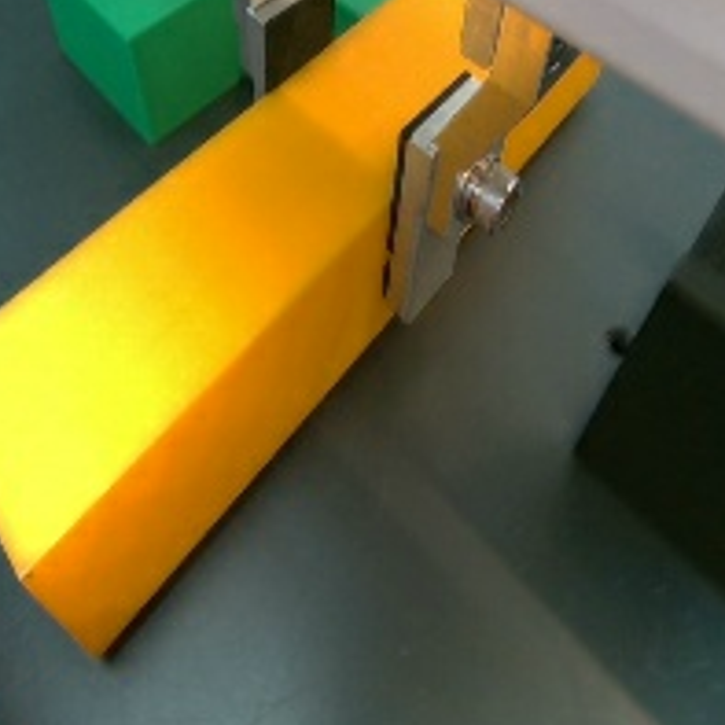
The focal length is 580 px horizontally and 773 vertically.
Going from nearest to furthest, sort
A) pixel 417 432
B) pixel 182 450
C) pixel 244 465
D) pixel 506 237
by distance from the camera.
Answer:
pixel 182 450 → pixel 244 465 → pixel 417 432 → pixel 506 237

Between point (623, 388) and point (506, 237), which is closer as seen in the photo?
point (623, 388)

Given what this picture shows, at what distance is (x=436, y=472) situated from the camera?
140 mm

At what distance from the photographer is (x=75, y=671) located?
4.51 inches

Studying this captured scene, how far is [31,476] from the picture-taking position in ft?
0.288

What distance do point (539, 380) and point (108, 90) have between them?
155 millimetres

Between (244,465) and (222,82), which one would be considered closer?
(244,465)

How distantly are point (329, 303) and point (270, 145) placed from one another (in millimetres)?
30

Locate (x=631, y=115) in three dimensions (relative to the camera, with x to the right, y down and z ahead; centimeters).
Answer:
(9.2, -6.4, 20.4)

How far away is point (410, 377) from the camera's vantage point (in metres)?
0.151

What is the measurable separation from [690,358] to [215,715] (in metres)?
0.103

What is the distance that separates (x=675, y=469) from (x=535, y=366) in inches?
1.56

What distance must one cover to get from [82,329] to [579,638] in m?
0.110

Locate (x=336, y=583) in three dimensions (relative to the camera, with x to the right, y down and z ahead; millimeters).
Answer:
(-6, 36, 127)

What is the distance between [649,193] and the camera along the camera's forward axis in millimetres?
187

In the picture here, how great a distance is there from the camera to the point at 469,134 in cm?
10.6

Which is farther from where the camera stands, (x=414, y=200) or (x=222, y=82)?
(x=222, y=82)

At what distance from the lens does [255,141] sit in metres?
0.121

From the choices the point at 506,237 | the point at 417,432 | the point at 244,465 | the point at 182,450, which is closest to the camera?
the point at 182,450

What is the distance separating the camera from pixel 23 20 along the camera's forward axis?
212 mm

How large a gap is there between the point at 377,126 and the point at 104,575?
0.089 meters

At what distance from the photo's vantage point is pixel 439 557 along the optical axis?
0.131 meters

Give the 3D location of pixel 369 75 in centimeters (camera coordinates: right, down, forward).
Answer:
(0.2, -5.1, 13.6)
